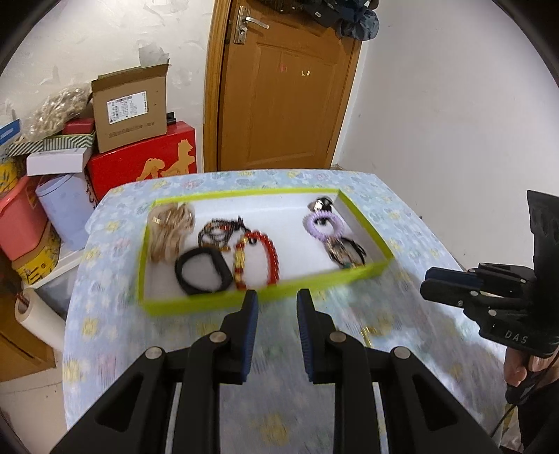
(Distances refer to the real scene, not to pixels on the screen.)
> For the log: distance between the spot at pixel (365, 96) and the spot at pixel (126, 352)?
158.7 cm.
> The spot at pixel (301, 179): less than 23 cm from camera? Return a boolean.
False
> Which is more close to camera, the spot at pixel (365, 96) or the spot at pixel (282, 417)?
The spot at pixel (282, 417).
> Is the spot at pixel (172, 213) or is the spot at pixel (327, 152) the farther one from the camera?
The spot at pixel (327, 152).
> which one closer to camera, the spot at pixel (437, 266) or the spot at pixel (126, 352)?
The spot at pixel (126, 352).
